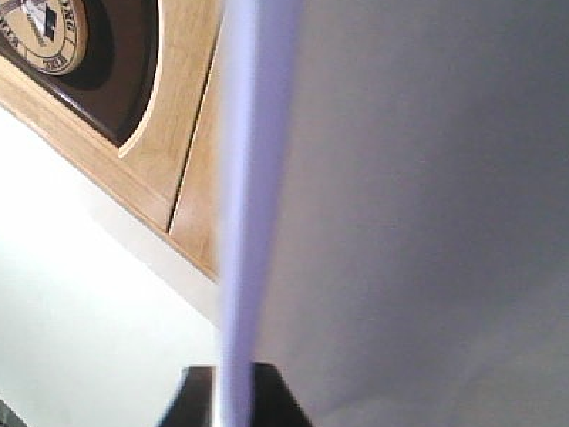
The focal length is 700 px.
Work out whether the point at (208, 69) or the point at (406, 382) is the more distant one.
point at (208, 69)
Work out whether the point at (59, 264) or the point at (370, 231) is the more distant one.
point at (59, 264)
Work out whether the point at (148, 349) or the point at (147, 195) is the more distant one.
point at (148, 349)
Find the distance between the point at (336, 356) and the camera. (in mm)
325
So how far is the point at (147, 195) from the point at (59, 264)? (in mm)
299
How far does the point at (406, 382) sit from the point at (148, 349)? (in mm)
756
